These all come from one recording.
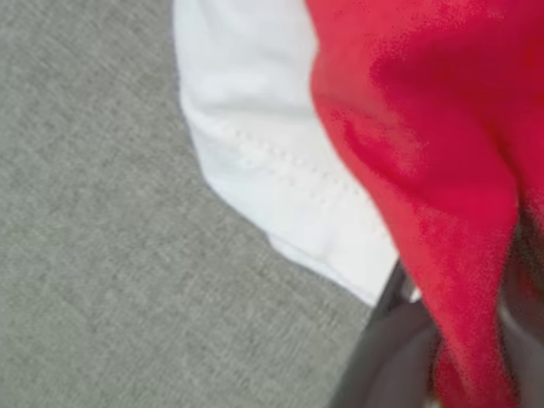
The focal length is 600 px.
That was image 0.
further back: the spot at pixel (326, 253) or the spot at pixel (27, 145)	the spot at pixel (27, 145)
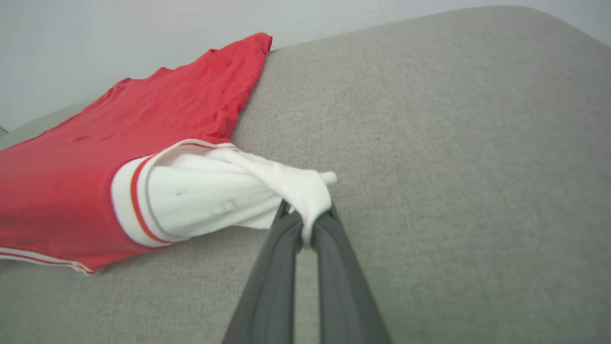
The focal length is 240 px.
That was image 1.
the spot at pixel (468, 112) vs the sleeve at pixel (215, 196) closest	the sleeve at pixel (215, 196)
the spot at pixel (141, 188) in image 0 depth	15 cm
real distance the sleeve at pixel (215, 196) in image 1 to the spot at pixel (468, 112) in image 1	20 cm
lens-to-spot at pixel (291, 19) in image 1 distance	49 cm
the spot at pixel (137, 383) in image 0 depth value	15 cm
